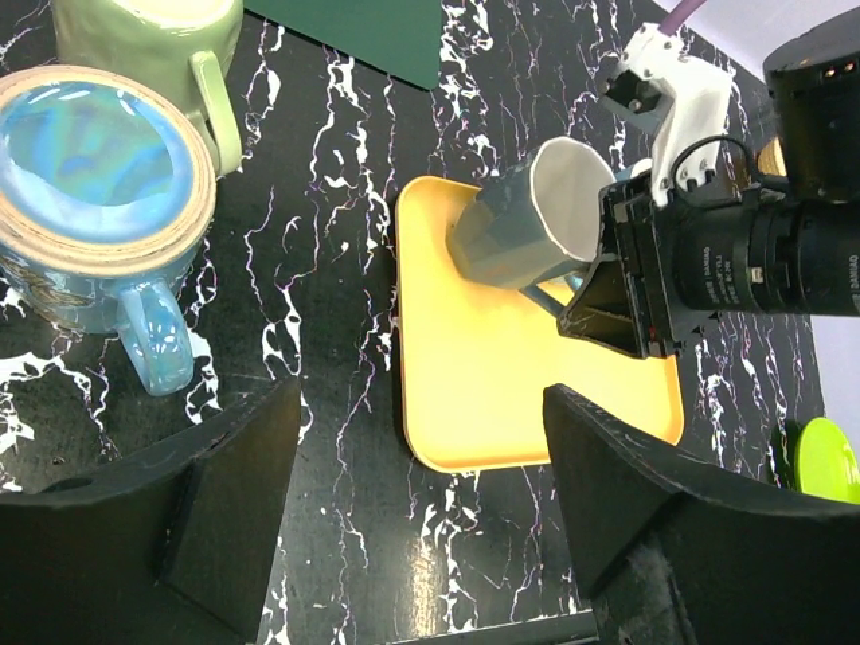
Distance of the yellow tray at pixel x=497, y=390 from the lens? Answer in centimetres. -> 40.7 cm
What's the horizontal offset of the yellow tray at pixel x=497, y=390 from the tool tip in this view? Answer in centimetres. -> right: 5.2 cm
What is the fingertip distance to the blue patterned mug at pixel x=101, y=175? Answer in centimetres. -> 14.8 cm
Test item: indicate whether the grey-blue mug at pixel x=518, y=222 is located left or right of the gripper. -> right
